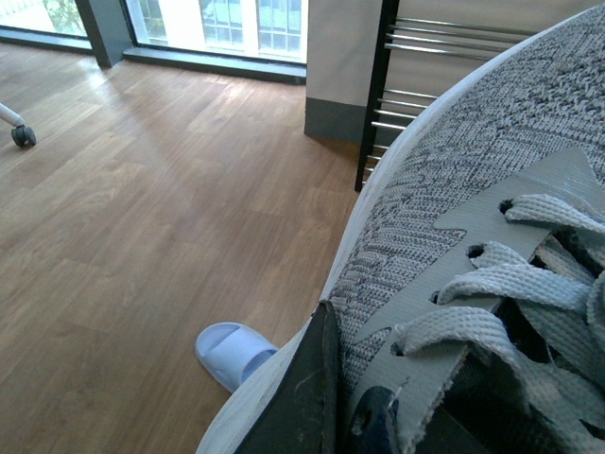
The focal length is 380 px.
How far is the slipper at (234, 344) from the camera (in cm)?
57.6
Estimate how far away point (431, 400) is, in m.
0.063
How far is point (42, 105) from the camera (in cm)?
122.7
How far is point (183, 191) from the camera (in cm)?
90.5
